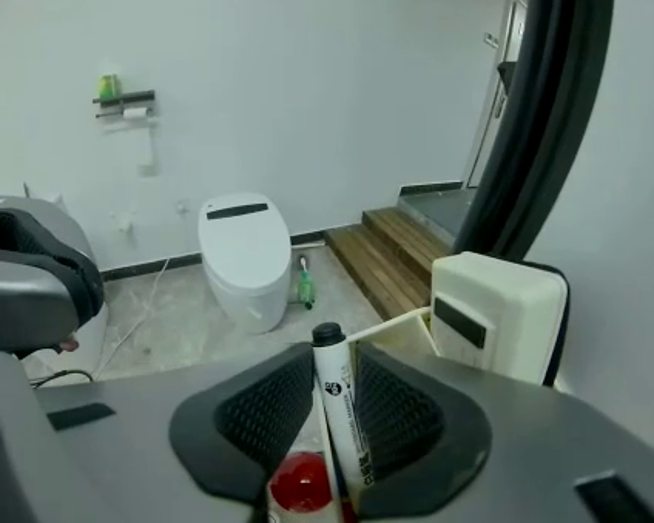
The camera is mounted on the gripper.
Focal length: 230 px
Query: Which has the larger depth value, the green bottle at <303, 283> or the white marker at <338, 406>?
Result: The green bottle
Query: Guess how far the white toilet at <244, 256> is from the lens.
Result: About 3.1 ft
Query: how far apart the green bottle at <303, 283> and the white marker at <338, 406>
Result: About 4.2 ft
Query: Would you say the point at <173, 364> lies more than 8 ft from where the camera is? (yes/no)
Result: No
Query: how much farther is the point at <448, 111> compared to the point at <451, 65>
Result: About 0.9 ft
Query: Range to the point at <386, 128>?
Result: About 4.7 ft
Query: camera to the point at <151, 190> longer than camera to the point at <378, 212>? (yes/no)
Result: No
Query: The point at <372, 187> is how far from the camera?
Result: About 5.7 ft
